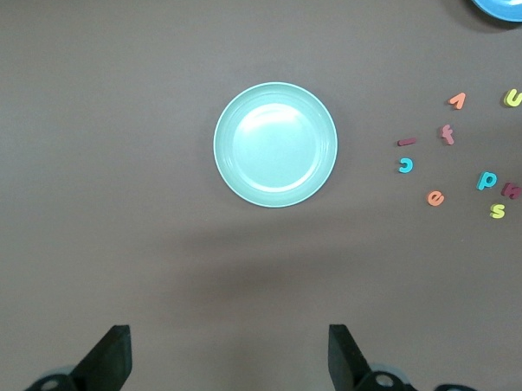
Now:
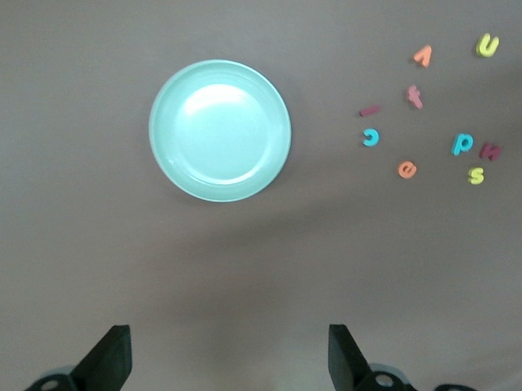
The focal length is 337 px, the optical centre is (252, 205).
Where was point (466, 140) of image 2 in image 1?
[490, 178]
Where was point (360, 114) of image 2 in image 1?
[398, 144]
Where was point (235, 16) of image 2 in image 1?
[300, 49]
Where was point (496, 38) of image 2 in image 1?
[521, 93]
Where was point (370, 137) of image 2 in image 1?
[405, 165]
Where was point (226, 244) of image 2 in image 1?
[263, 247]
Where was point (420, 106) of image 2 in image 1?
[451, 143]
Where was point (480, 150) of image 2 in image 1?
[502, 188]
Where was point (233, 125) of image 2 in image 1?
[286, 140]
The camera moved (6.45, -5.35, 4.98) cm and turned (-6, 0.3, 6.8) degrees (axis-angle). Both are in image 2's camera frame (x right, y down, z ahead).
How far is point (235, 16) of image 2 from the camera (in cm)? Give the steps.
In image 1: (300, 49)
Lens distortion: small
Corrected for the turn = (300, 49) rotated by (6, -0.3, -6.8) degrees = (279, -1)
Parallax in x = 279 - 235 = 44 px
Pixels from centre = 279 - 252 = 27 px
Depth = (focal length · move right - pixels from centre · move ahead) / parallax = (337 · 6.45 - 27 · 4.98) / 44 = (2173.65 - 134.46) / 44 = 2039.19 / 44 = 46.3 cm
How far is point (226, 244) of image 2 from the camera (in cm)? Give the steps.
In image 1: (263, 247)
Lens distortion: small
Corrected for the turn = (263, 247) rotated by (6, -0.3, -6.8) degrees = (264, 210)
Parallax in x = 264 - 226 = 38 px
Pixels from centre = 264 - 252 = 12 px
Depth = (focal length · move right - pixels from centre · move ahead) / parallax = (337 · 6.45 - 12 · 4.98) / 38 = (2173.65 - 59.76) / 38 = 2113.89 / 38 = 55.6 cm
